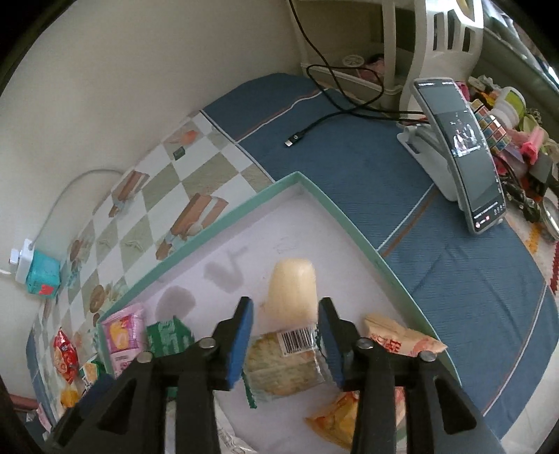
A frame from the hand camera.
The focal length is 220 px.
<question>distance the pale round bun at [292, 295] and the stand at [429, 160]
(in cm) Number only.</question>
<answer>21.9</answer>
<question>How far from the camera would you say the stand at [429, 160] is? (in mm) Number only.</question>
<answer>191</answer>
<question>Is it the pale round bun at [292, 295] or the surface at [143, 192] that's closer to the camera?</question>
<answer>pale round bun at [292, 295]</answer>
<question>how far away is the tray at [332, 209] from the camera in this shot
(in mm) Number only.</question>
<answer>167</answer>
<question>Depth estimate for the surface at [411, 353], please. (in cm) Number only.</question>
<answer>10.5</answer>
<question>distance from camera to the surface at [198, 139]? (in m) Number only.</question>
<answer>0.284</answer>
